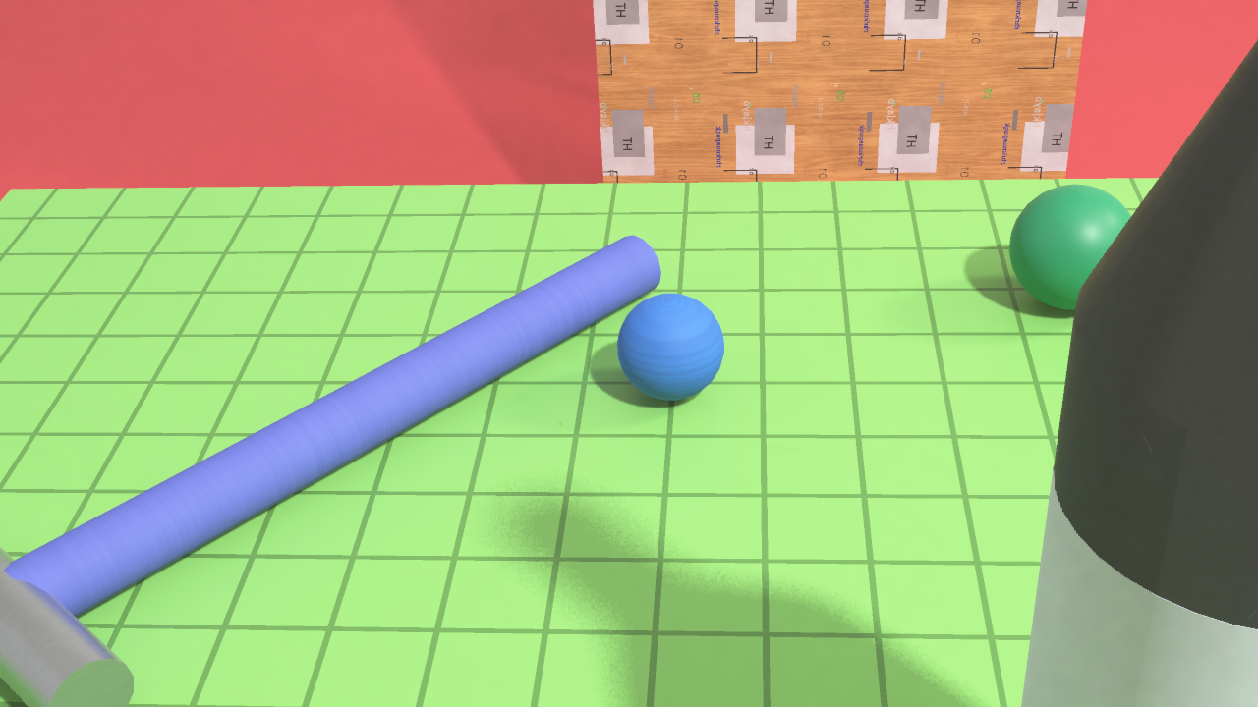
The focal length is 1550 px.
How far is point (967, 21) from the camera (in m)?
1.76
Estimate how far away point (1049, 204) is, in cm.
60.1
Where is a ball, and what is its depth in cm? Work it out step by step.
Position in the image: (1063, 241)
Endpoints: (1029, 292), (1092, 186)
Apparent span = √((1092 - 1029)² + (292 - 186)²) = 123 px
True span ≈ 4.7 cm
Depth = focal length · true span / apparent span = 1550 · 4.7 / 123 = 59.2 cm
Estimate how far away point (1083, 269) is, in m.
0.59
